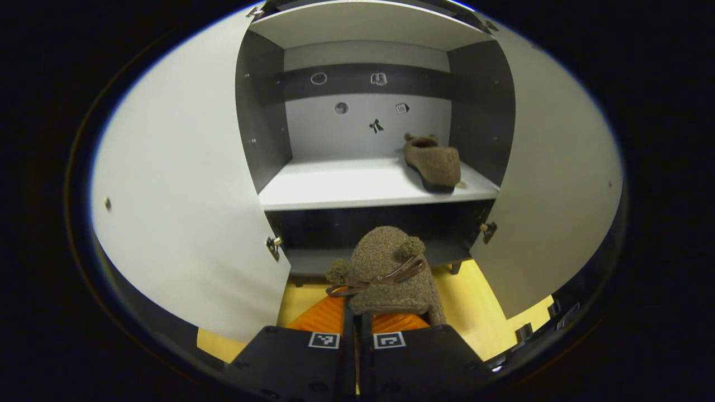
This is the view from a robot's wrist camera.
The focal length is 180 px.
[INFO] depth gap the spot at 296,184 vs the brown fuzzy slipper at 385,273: 22.7 cm
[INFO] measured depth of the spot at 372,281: 11.3 cm
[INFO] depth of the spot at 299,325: 7.6 cm
